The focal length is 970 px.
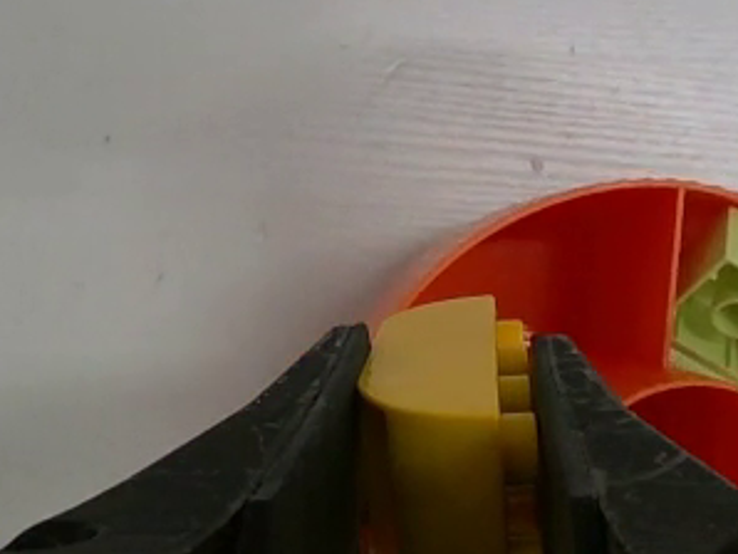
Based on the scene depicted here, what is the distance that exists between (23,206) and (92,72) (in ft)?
0.147

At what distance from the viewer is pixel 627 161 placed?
31.3 cm

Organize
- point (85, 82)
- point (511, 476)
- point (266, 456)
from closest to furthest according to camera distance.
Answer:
point (266, 456)
point (511, 476)
point (85, 82)

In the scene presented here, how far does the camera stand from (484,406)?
4.60 inches

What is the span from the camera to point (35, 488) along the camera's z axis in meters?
0.301

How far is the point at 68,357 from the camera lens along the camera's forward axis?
301mm

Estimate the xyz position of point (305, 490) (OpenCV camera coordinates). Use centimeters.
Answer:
(-0.6, 2.1, 9.5)

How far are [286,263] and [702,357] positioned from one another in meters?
0.132

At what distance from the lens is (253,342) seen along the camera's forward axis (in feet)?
0.999

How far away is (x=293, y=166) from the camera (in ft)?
0.999

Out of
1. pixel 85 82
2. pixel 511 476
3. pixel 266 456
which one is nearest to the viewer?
pixel 266 456

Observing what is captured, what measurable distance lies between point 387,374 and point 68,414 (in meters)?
0.197

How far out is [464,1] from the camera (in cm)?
30.8

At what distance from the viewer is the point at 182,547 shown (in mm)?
72

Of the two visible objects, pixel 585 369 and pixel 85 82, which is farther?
pixel 85 82

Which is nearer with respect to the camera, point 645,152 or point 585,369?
point 585,369

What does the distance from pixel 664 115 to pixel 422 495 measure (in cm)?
23.0

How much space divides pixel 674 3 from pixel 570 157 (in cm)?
6.4

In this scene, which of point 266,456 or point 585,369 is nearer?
point 266,456

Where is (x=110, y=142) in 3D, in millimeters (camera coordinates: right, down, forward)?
(-77, -41, 300)

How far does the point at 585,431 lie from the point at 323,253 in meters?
0.211

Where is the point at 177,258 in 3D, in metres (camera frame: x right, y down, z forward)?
(-0.057, -0.006, 0.303)

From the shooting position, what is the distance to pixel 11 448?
30.0 centimetres
